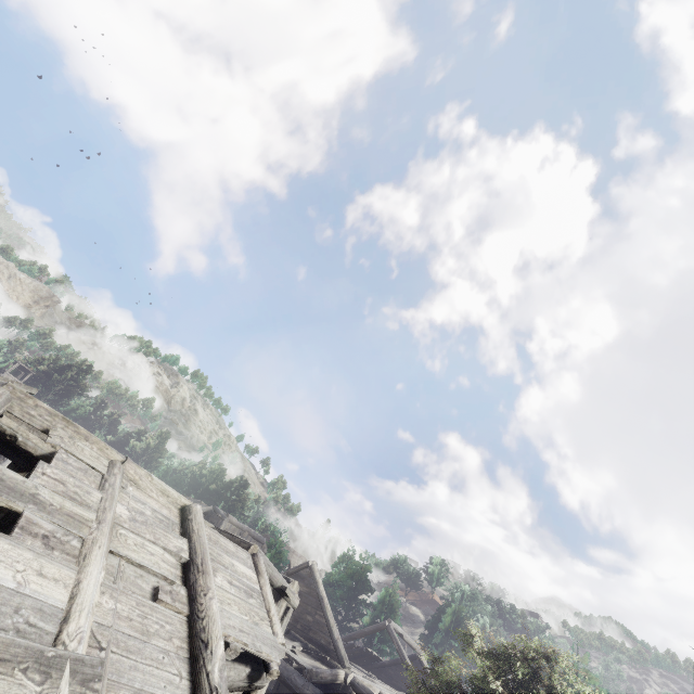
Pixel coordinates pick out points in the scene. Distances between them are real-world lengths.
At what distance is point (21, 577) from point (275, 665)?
508cm

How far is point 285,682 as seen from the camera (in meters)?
13.4

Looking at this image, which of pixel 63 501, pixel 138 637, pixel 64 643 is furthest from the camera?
pixel 63 501

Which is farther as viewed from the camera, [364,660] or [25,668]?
[364,660]

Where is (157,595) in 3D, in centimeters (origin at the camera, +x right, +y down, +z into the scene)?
(-307, 404, 563)

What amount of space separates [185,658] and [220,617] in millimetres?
1375

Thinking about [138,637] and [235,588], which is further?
[235,588]

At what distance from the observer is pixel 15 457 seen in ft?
36.8

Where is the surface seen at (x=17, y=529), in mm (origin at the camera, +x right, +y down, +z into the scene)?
(-4431, 2460, 4672)

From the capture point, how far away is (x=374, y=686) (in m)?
15.3

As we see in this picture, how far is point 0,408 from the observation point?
6.10 m

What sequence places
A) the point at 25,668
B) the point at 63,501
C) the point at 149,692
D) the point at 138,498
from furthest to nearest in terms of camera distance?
the point at 138,498 > the point at 63,501 > the point at 149,692 > the point at 25,668

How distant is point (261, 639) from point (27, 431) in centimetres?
875

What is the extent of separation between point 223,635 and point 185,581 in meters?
1.17

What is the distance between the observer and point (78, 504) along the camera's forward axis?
19.1 ft

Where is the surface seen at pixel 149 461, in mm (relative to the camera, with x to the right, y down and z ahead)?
(-34932, 20193, 61250)

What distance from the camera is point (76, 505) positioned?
574 centimetres

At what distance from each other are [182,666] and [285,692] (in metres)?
14.6

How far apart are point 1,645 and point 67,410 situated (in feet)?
284

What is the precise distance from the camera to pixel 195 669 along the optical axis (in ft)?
16.7

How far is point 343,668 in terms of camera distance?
1481 centimetres

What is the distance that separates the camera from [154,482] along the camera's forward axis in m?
7.99
